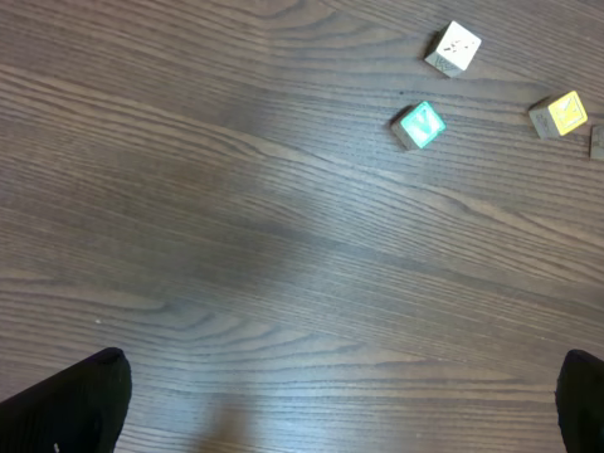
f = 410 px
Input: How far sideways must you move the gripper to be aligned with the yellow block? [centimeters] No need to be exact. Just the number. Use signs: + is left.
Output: -20
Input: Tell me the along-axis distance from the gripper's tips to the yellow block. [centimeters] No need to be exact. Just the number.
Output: 30
